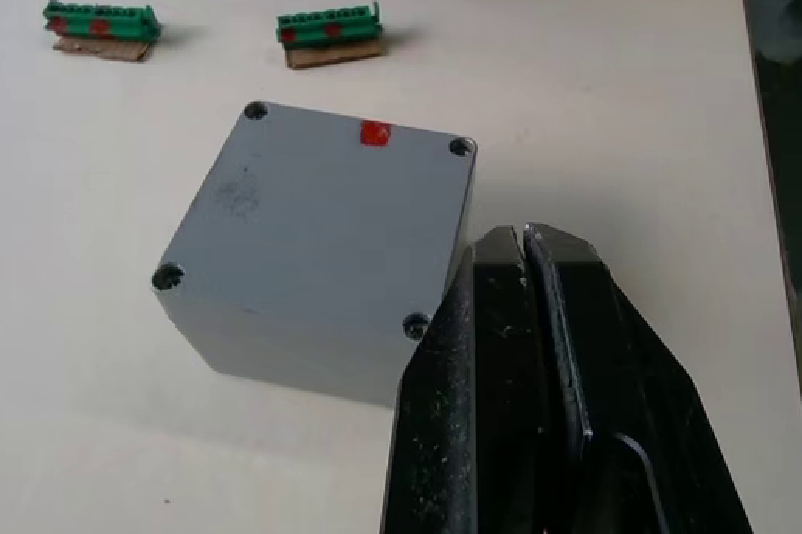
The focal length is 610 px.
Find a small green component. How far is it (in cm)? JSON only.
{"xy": [346, 24], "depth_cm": 28.6}
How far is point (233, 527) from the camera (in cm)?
17.7
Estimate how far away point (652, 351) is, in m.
0.067
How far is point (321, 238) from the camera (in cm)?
16.8
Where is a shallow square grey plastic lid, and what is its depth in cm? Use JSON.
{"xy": [320, 236], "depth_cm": 16.8}
